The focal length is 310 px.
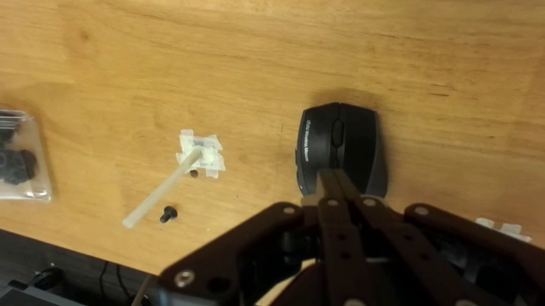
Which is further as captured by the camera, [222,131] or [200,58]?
[222,131]

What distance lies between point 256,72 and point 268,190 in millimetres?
108

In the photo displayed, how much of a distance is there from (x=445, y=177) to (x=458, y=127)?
0.041 m

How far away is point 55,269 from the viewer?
170.8cm

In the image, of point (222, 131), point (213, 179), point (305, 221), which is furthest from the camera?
point (213, 179)

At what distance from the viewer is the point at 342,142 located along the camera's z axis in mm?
228

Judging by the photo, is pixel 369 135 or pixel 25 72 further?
pixel 25 72

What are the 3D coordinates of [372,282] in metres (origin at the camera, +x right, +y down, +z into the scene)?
(0.024, 0.032, 0.077)

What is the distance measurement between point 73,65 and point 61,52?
0.047ft

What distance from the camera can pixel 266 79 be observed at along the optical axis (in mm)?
250

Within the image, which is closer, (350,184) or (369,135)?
(350,184)

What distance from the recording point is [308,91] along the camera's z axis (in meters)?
0.245

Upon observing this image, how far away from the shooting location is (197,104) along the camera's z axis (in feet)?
0.905

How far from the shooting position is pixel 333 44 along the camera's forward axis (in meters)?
0.226

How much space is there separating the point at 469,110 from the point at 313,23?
0.127 metres

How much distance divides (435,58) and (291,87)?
4.07 inches

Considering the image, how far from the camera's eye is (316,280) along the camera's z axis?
0.086 metres

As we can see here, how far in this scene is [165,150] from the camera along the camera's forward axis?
1.000ft

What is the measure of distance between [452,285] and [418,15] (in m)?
0.187

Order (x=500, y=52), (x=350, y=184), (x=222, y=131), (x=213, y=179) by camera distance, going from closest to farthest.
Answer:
(x=350, y=184)
(x=500, y=52)
(x=222, y=131)
(x=213, y=179)

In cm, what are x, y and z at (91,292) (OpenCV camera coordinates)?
(-98.9, 75.5, 170.3)

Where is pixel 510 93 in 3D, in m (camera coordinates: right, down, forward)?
(0.159, -0.041, 0.210)

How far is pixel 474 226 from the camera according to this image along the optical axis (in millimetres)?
110
